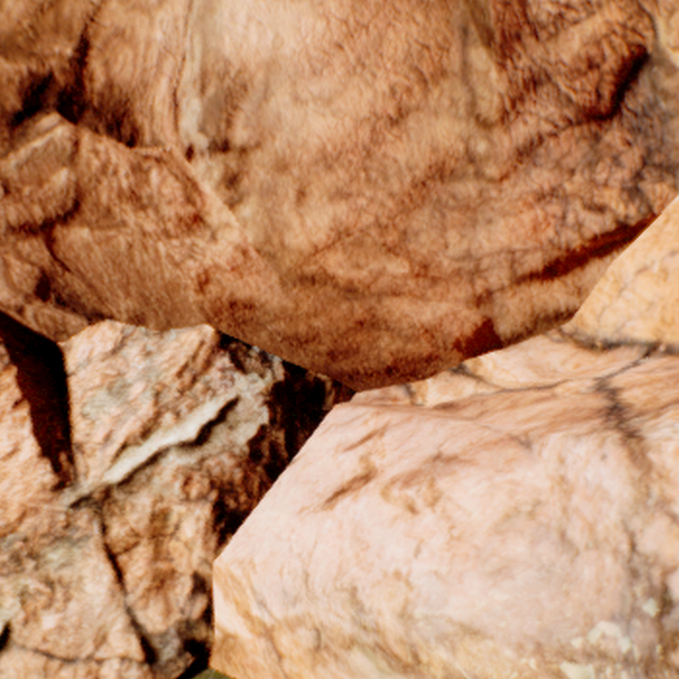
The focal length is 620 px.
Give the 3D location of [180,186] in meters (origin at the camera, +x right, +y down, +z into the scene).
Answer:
(-1.81, -1.66, 7.32)

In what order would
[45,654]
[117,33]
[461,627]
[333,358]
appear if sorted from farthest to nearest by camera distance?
[333,358] > [117,33] > [45,654] > [461,627]

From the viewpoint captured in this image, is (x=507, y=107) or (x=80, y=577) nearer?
(x=80, y=577)

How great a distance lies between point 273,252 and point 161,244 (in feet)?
4.47

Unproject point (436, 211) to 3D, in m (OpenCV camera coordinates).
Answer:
(1.07, -1.37, 7.44)

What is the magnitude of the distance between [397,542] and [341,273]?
11.1ft

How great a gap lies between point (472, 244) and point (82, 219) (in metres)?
4.63

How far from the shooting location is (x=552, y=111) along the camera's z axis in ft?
23.4

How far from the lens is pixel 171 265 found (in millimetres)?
7717

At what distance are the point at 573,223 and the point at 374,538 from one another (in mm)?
4372

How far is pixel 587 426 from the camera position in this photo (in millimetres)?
5422

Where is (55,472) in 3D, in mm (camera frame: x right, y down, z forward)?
(-3297, 1552, 6831)

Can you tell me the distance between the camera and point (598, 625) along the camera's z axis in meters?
4.00

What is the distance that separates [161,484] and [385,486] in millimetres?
2602

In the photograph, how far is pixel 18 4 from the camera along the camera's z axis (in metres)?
7.11

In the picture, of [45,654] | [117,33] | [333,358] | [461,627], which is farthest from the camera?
[333,358]

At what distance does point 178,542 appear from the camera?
264 inches

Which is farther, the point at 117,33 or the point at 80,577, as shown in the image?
the point at 117,33

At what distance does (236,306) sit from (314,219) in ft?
4.98

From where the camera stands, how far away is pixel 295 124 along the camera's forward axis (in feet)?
23.0

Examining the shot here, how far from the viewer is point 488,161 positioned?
7.24m

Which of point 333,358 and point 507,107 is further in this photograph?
point 333,358

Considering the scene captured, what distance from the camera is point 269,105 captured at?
6.99 meters
